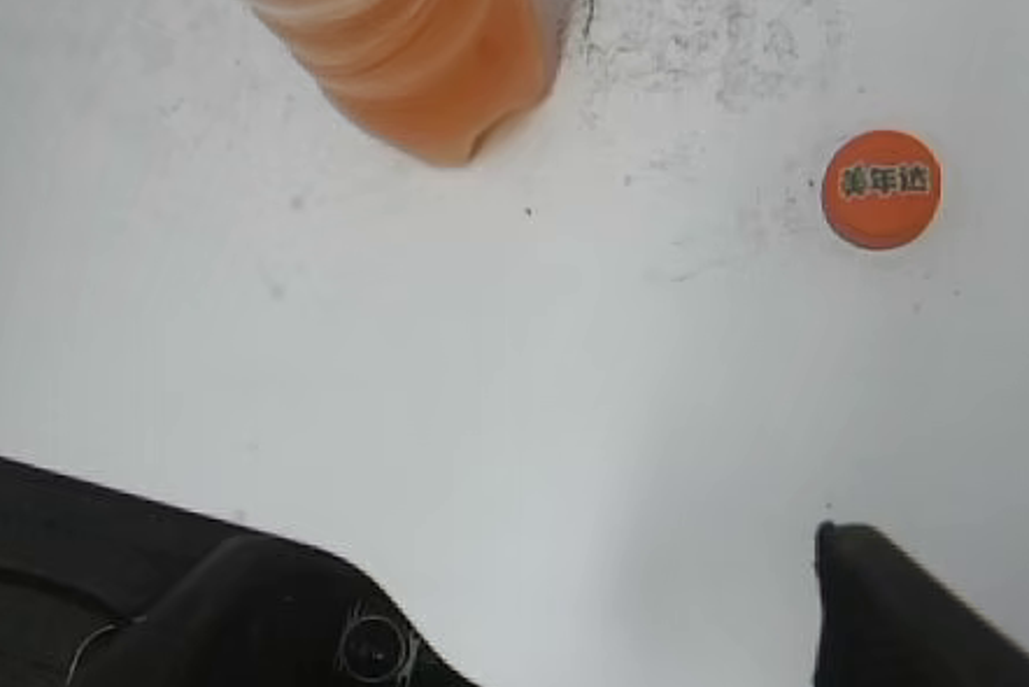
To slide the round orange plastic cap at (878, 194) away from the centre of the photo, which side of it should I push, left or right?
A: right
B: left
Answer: B
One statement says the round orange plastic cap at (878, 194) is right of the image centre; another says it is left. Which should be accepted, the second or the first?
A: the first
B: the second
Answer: A
